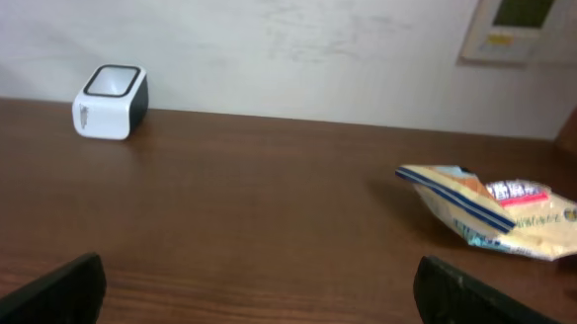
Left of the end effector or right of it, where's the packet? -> right
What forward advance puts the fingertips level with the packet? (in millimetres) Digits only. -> 167
